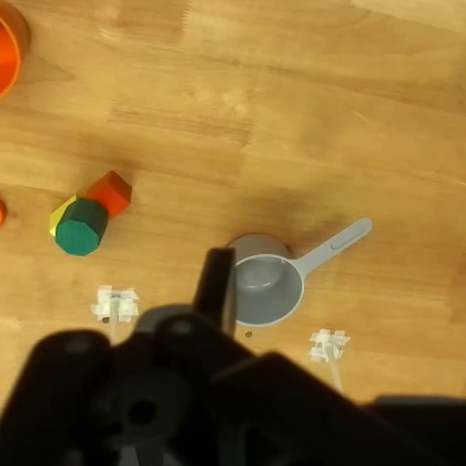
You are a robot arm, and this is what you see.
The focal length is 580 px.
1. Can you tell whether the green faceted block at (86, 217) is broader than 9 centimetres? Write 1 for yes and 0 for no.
0
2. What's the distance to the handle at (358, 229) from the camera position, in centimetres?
57.2 centimetres or so.
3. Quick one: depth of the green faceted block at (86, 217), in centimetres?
The camera is 50.9 centimetres from the green faceted block at (86, 217).
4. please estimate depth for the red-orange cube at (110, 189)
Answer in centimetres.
53.3 centimetres.
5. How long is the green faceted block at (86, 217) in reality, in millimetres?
That's around 52 millimetres.
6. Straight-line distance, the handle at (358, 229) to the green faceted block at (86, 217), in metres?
Around 0.254 metres, point to point.
